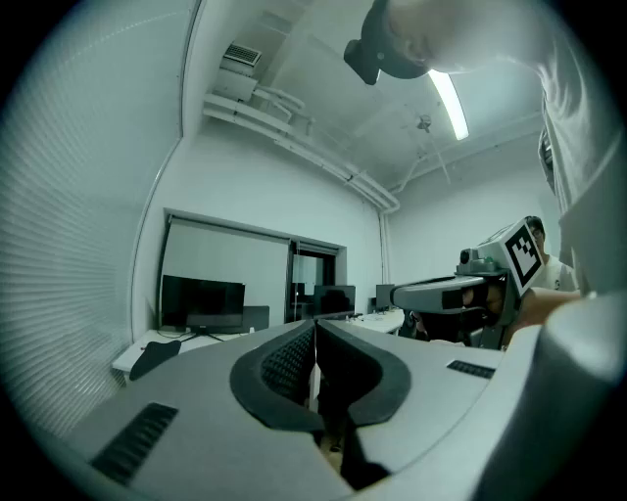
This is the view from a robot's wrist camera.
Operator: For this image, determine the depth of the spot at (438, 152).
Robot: 183 centimeters
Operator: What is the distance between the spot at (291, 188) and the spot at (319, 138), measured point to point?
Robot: 104 centimeters
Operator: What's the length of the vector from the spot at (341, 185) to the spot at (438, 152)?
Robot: 188 centimeters
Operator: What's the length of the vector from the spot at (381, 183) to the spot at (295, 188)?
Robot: 228 centimeters
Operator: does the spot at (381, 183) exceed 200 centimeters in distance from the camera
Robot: Yes
